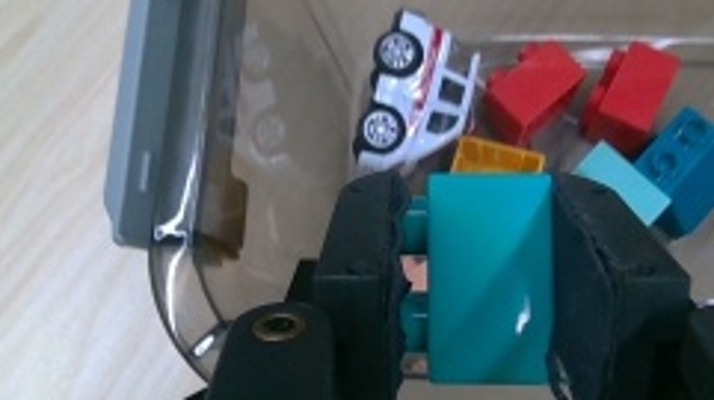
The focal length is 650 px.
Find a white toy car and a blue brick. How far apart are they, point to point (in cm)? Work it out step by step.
White toy car: at (416, 120), depth ≈ 22.6 cm
Blue brick: at (685, 161), depth ≈ 22.4 cm
Difference in the image plane ≈ 9.5 cm
Depth difference = 22.6 − 22.4 = 0.2 cm
Distance = √(difference in the image plane² + depth difference²) = √(9.5² + 0.2²) = 9.5 cm
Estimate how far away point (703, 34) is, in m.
0.271
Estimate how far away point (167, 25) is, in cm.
16.7
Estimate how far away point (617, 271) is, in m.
0.077
